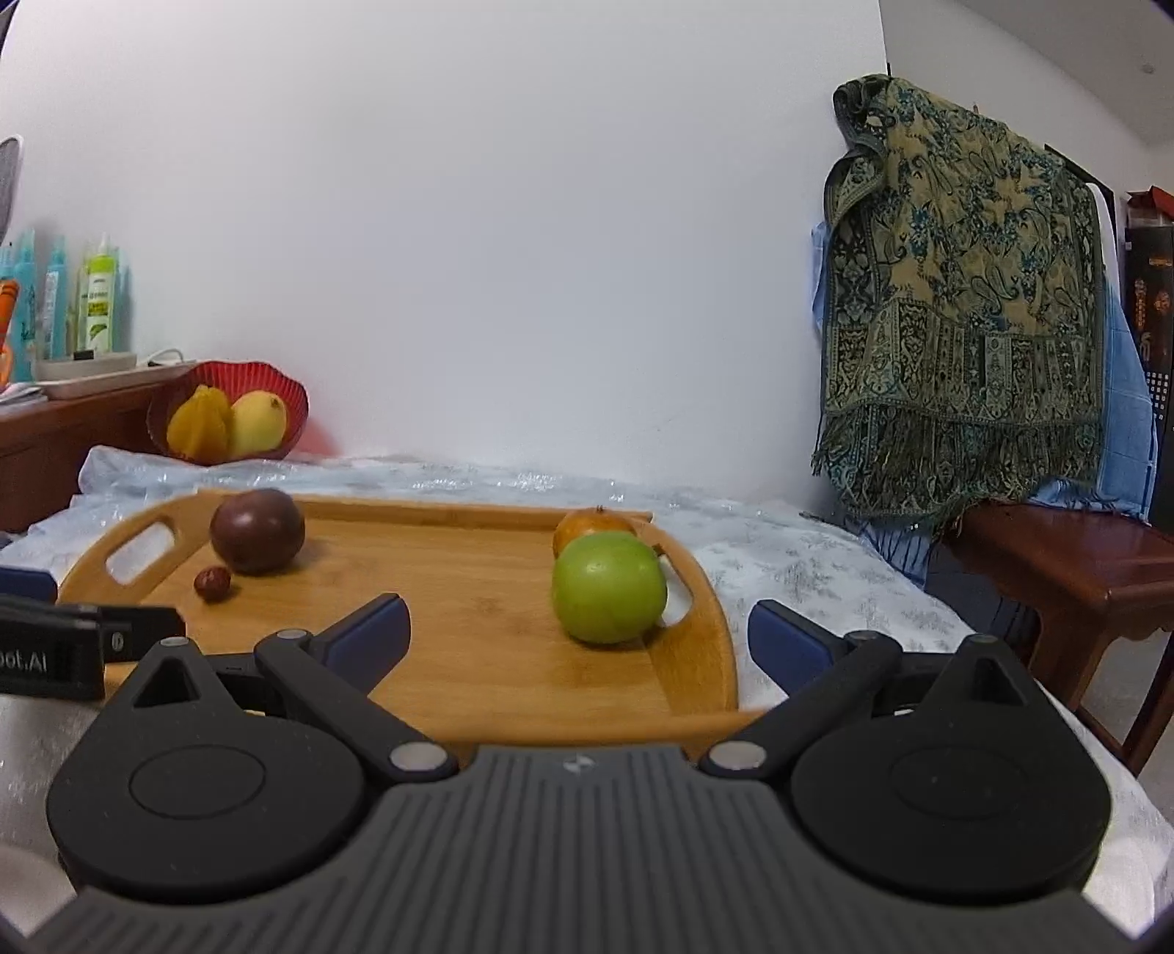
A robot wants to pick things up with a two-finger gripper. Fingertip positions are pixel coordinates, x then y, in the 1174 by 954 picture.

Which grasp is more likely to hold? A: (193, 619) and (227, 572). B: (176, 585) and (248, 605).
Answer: B

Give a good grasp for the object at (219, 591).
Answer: [[186, 580], [239, 610]]

